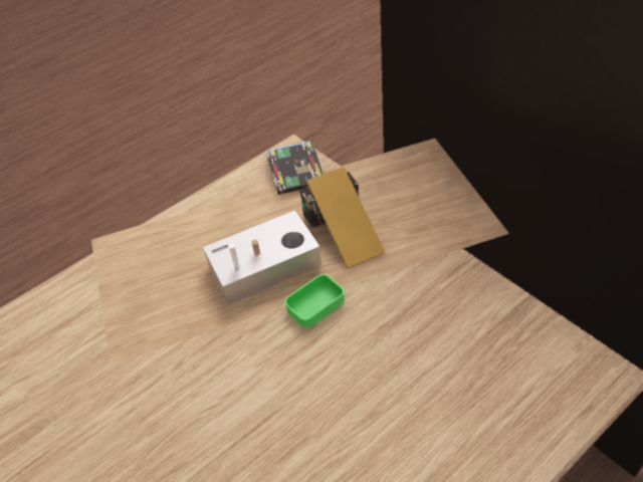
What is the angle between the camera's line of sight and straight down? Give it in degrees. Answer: 43
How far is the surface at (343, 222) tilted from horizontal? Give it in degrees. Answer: 29
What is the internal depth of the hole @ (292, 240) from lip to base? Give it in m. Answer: 0.029
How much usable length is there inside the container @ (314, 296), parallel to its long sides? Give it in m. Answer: 0.080
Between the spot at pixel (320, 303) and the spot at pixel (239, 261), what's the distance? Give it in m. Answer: 0.145
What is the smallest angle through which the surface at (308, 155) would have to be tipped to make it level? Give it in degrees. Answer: 11
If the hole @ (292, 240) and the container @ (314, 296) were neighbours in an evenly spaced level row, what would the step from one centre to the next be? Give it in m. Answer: 0.104
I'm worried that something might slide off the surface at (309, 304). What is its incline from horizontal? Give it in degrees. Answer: 0
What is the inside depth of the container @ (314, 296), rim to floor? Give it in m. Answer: 0.019
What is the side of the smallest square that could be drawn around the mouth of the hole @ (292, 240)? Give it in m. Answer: 0.039
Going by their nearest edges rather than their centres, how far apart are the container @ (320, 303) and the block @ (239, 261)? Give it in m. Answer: 0.035
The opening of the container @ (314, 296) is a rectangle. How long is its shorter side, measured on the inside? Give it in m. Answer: 0.052
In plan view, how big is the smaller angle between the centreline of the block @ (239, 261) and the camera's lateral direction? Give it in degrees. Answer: 26
